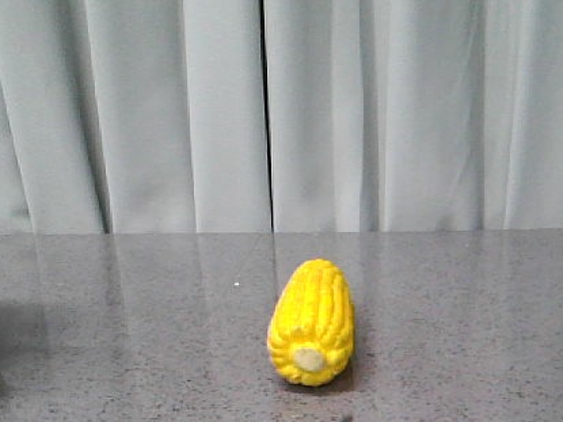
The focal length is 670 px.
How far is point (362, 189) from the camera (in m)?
0.765
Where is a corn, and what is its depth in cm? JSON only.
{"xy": [309, 338], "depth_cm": 37.8}
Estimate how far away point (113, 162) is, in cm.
76.1
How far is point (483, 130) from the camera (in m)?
0.736
